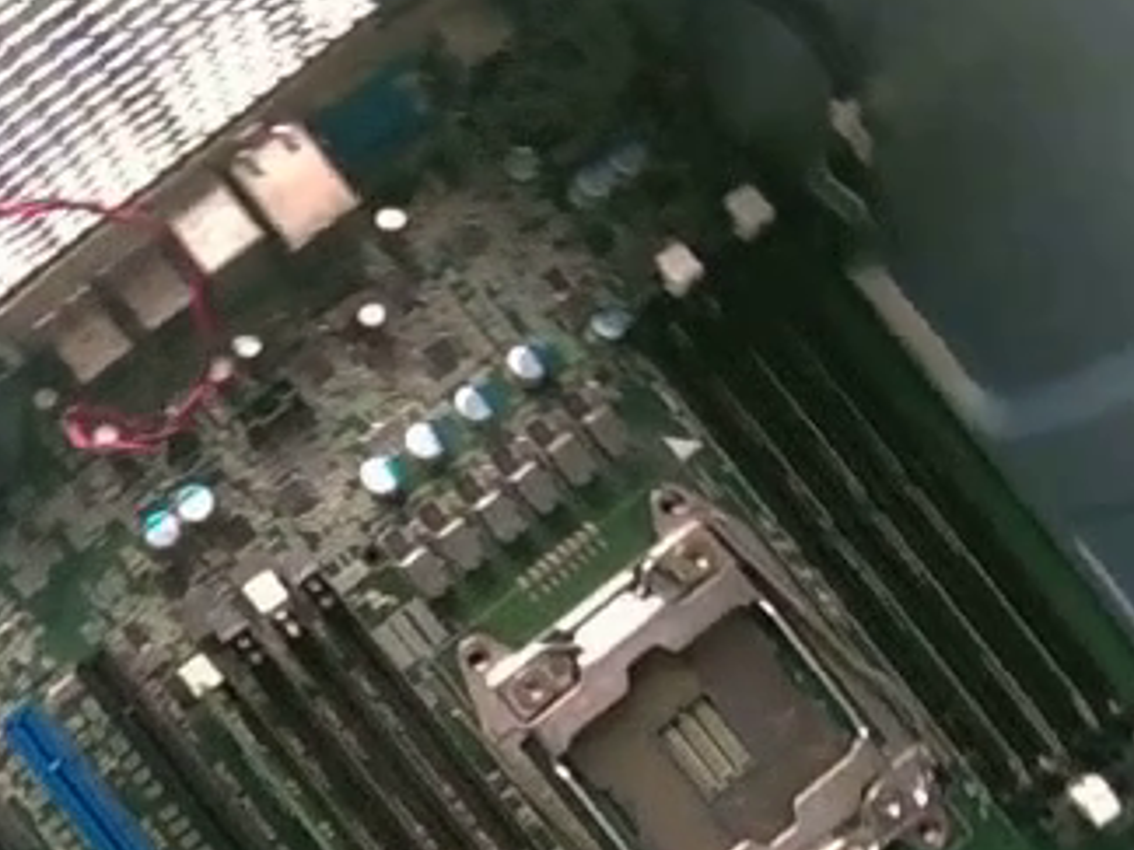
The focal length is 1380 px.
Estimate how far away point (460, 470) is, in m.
0.315
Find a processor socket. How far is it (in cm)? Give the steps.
Pixel: (698, 704)
Edges: (592, 828), (842, 631)
Size in pixels = √((842 − 592)² + (828 − 631)²) = 318 px
Actual size ≈ 7.2 cm
Depth = focal length × actual size ÷ size in pixels = 1380 × 7.2 ÷ 318 = 31.2 cm
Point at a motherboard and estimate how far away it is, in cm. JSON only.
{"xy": [565, 701], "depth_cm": 30.6}
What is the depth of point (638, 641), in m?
0.307
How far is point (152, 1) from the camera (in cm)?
22.0
